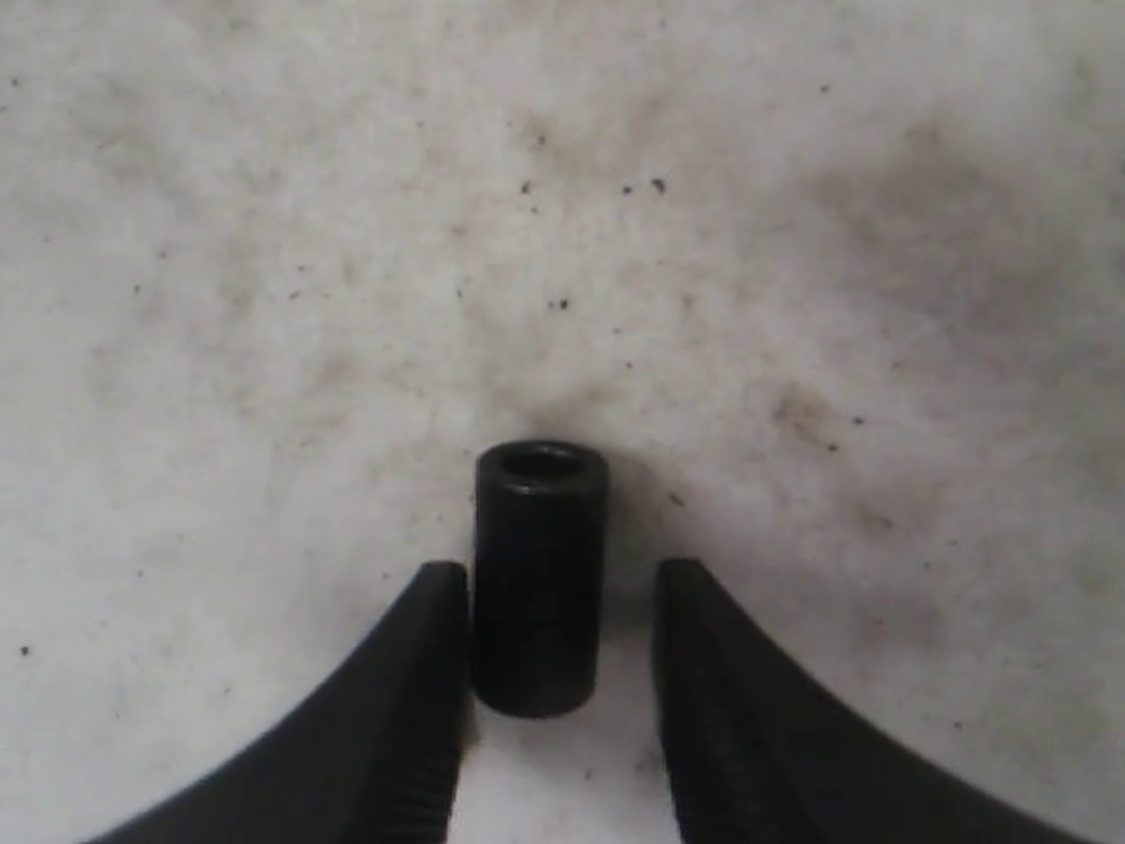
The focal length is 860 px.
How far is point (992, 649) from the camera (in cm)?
12.1
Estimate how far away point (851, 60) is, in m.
0.103
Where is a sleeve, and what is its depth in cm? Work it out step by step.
Pixel: (540, 528)
Edges: (534, 718), (543, 440)
Apparent span = √((543 − 534)² + (718 − 440)²) = 278 px
Physical span ≈ 3.7 cm
Distance from the camera = focal length × physical span / apparent span = 860 × 3.7 / 278 = 11.4 cm
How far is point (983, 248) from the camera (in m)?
0.107
